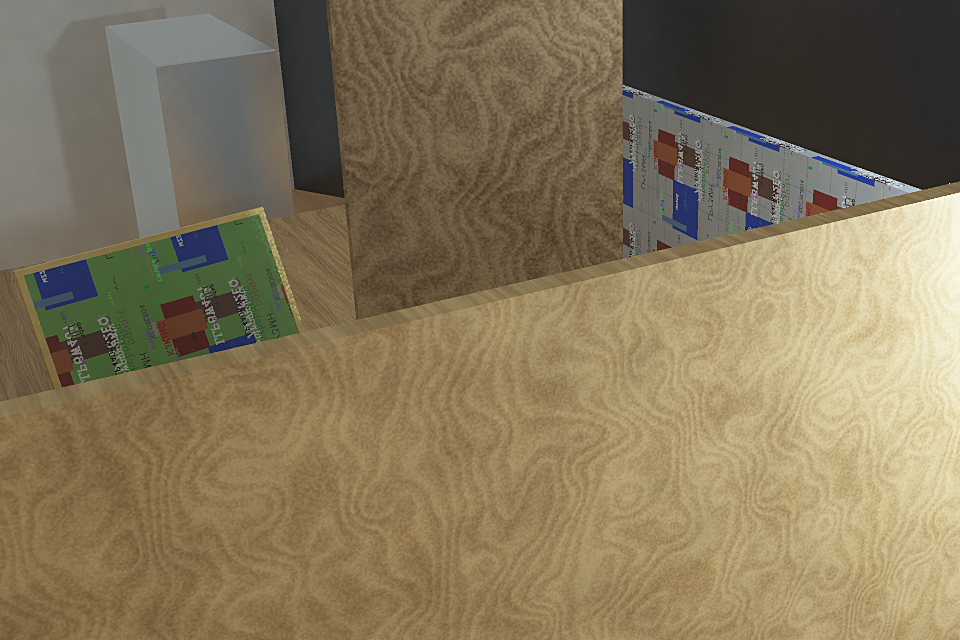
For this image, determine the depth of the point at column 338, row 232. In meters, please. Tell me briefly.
Maybe 2.24 m.
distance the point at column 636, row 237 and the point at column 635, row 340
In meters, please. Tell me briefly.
Looks like 1.25 m.
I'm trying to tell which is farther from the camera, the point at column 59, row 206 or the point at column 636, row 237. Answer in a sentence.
The point at column 59, row 206 is more distant.
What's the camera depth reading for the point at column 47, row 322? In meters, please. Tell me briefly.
Depth: 1.56 m.
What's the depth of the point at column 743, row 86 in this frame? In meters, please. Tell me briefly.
About 3.67 m from the camera.
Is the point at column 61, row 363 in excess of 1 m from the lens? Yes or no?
Yes
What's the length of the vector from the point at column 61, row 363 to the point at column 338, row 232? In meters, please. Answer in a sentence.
I get 0.75 m.
